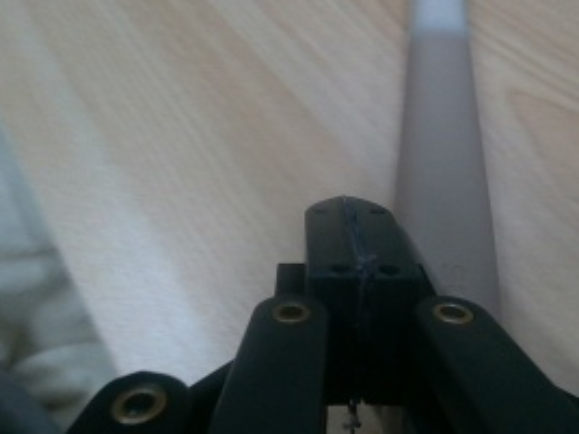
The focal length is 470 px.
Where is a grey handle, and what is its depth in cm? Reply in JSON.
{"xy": [443, 130], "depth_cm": 12.0}
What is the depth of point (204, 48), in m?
0.148
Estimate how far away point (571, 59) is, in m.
0.131
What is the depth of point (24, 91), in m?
0.149
